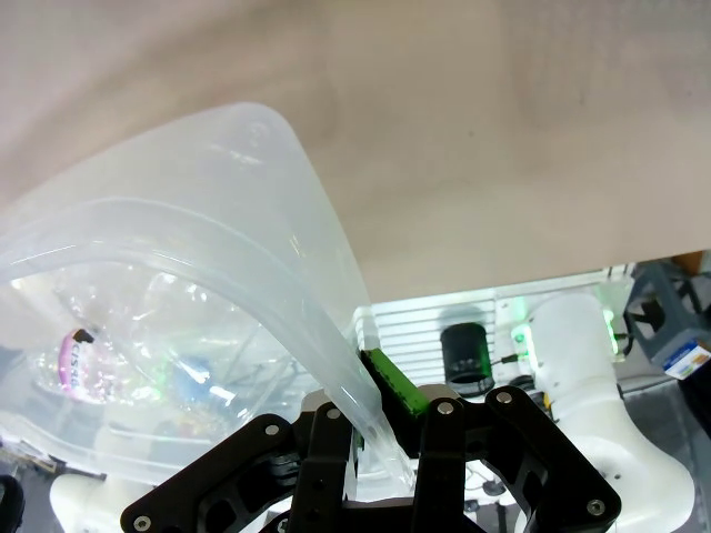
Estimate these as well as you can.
does the camera sit more than 120 cm from the surface at (474,347)
A) Yes
B) No
Answer: B
depth of the surface at (643,465)
A) 25.2 cm
B) 37.8 cm
C) 16.8 cm
D) 11.2 cm
Answer: B
Can you tell how far the surface at (529,373) is from the camera?
A) 267.2 cm
B) 29.4 cm
C) 61.4 cm
D) 128.0 cm
Answer: C
Please give distance of the surface at (420,153) from the surface at (653,138).
A) 81.1 cm
B) 19.2 cm
C) 166.9 cm
D) 39.5 cm
Answer: B
Along the viewing direction, how far away is the surface at (44,87)?
A) 55.2 cm
B) 14.3 cm
C) 22.4 cm
D) 35.2 cm
Answer: C
Depth of the surface at (447,203) from the viewer?
A) 3.5 cm
B) 7.2 cm
C) 30.4 cm
D) 14.8 cm
Answer: C
What's the distance to the surface at (653,138) from the camera position?
A) 46.1 cm
B) 87.4 cm
C) 24.3 cm
D) 165.8 cm
Answer: C
